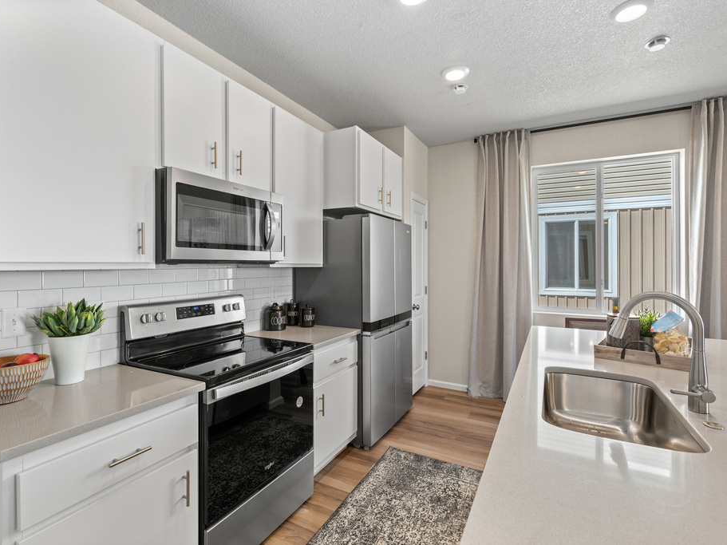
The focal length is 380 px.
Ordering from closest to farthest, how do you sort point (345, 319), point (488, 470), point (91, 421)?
point (488, 470) → point (91, 421) → point (345, 319)

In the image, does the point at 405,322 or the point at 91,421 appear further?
the point at 405,322

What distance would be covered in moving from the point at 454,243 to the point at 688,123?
218 cm

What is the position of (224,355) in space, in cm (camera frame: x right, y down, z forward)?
(-70, 42, 189)

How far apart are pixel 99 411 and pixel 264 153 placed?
1.54 m

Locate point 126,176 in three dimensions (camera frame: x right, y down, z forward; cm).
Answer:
(-95, -39, 150)

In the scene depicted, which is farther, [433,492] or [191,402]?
[433,492]

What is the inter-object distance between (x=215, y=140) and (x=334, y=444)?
1.93 m

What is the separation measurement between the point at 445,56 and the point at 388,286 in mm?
1610

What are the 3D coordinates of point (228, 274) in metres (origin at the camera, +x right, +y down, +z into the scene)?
(-0.85, 0.02, 2.36)

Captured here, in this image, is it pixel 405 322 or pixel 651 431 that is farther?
pixel 405 322

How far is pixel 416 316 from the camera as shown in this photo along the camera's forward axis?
3913 mm

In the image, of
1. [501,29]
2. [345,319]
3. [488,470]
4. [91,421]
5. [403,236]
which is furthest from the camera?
[403,236]

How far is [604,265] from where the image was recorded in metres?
3.61

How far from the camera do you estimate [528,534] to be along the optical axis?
1.99ft

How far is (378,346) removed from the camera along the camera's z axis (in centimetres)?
280

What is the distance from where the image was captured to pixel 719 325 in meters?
3.03

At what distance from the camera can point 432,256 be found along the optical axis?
13.9 ft

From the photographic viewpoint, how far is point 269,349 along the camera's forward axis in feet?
6.71

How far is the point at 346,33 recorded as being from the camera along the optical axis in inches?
84.3

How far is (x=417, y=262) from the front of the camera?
395cm

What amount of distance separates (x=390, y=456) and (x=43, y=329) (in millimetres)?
2148

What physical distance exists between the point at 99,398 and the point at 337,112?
9.04 feet
